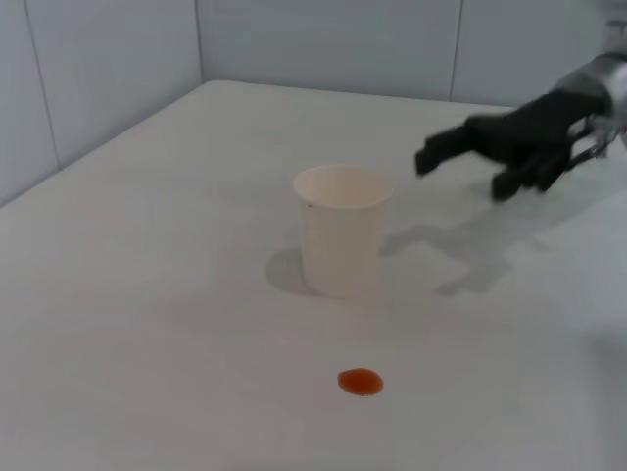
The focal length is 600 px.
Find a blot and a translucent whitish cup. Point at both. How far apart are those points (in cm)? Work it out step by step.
Blot: at (360, 382), depth: about 36.6 cm
Translucent whitish cup: at (343, 196), depth: about 45.4 cm
Difference in the image plane: about 12.0 cm
Depth difference = 45.4 - 36.6 = 8.8 cm
Total distance = sqrt(difference in the image plane^2 + depth difference^2) = sqrt(12.0^2 + 8.8^2) = 14.9 cm
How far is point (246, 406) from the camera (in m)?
0.35
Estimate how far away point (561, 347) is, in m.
0.40
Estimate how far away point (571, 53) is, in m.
0.81
